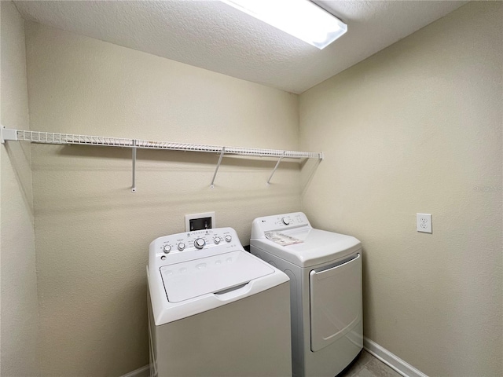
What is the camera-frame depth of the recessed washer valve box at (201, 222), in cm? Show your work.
Opposite edges: (184, 223), (215, 219)
Real size parallel to the image plane ≈ 25.6 cm
Size in pixels = √((215 - 184)² + (223 - 219)²) = 31 px
Focal length ≈ 200 px
Depth = focal length · real size / size in pixels = 200 · 25.6 / 31 = 165.2 cm
